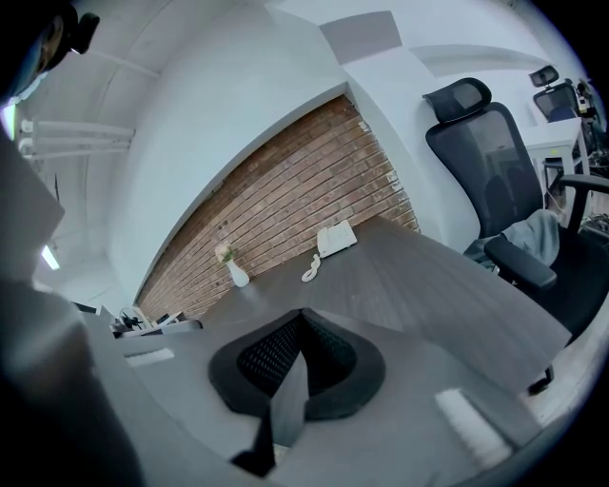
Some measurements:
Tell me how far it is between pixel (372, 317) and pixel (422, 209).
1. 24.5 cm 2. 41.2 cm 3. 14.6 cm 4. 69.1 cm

4

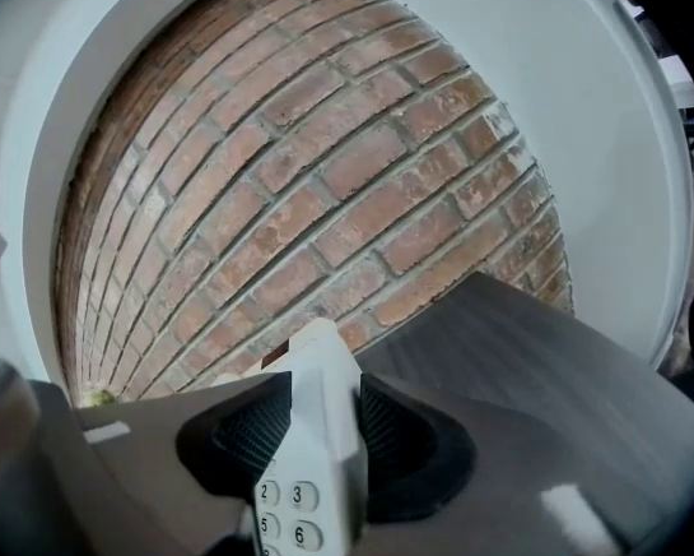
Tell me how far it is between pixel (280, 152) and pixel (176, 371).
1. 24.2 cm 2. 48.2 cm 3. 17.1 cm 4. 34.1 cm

2

